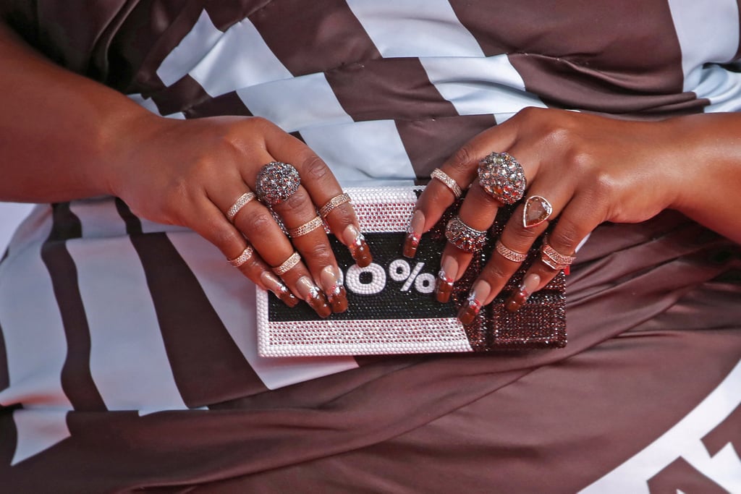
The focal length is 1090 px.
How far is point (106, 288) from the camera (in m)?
0.78
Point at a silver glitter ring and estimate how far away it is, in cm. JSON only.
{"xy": [501, 178], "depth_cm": 65.4}
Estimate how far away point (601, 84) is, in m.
0.76
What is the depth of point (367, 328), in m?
0.71
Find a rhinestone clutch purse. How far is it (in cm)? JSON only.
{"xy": [410, 296], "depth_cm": 70.9}
